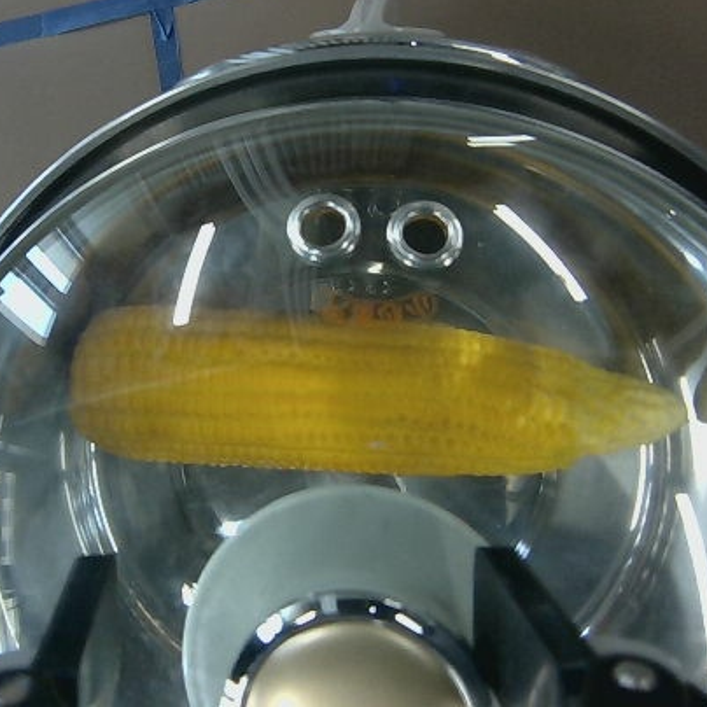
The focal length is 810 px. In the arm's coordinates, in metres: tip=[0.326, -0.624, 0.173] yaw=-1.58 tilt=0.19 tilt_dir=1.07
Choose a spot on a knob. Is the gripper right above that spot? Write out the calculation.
Knob: at (349, 671)
Spot straight below the gripper: (291, 585)
Gap right in the image ≈ 0.012 m
Gap up in the image ≈ -0.006 m
Image right, in the arm's axes = (cos(yaw), sin(yaw)) = (cos(-1.58), sin(-1.58)) = (-0.009, -1.000)
Image up, in the arm's axes = (-sin(yaw), cos(yaw)) = (1.000, -0.009)
Move = gap right × image right + gap up × image up = 0.012 × (-0.009, -1.000) + (-0.006) × (1.000, -0.009) = (-0.006, -0.012) m
Target = tip + move = (0.326, -0.624) + (-0.006, -0.012) = (0.320, -0.636) m
Distance to move = √((-0.006)² + (-0.012)²) = 0.013 m
Lined up (within 0.02 m)? 0.013 < 0.02, so yes
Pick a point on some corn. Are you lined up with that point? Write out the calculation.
Corn: at (368, 392)
Spot straight below the gripper: (291, 585)
Gap right in the image ≈ 0.016 m
Gap up in the image ≈ 0.028 m
Image right, in the arm's axes = (cos(yaw), sin(yaw)) = (cos(-1.58), sin(-1.58)) = (-0.009, -1.000)
Image up, in the arm's axes = (-sin(yaw), cos(yaw)) = (1.000, -0.009)
Move = gap right × image right + gap up × image up = 0.016 × (-0.009, -1.000) + 0.028 × (1.000, -0.009) = (0.028, -0.016) m
Target = tip + move = (0.326, -0.624) + (0.028, -0.016) = (0.354, -0.640) m
Distance to move = √(0.028² + (-0.016)²) = 0.032 m
Lined up (within 0.02 m)? 0.032 ≥ 0.02, so no
